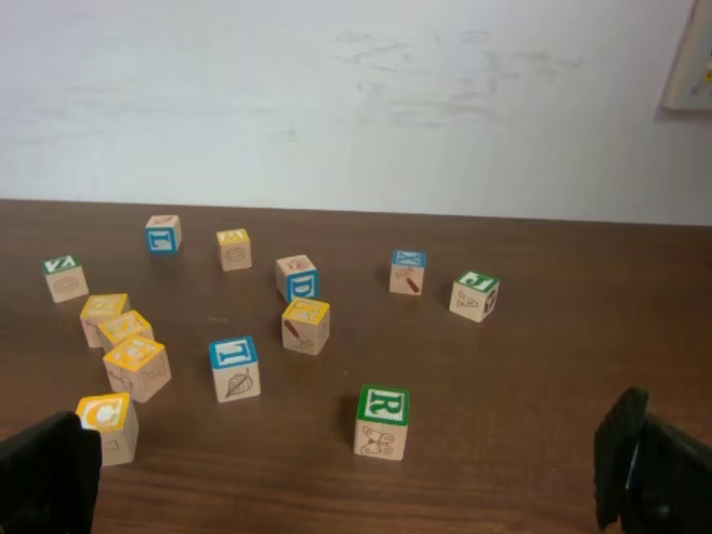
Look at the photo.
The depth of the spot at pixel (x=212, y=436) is 11.9 inches.
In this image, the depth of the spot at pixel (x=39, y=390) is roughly 12.9 inches.
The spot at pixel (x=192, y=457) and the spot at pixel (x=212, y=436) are 0.8 inches apart.
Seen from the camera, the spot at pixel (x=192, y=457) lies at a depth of 11.3 inches.
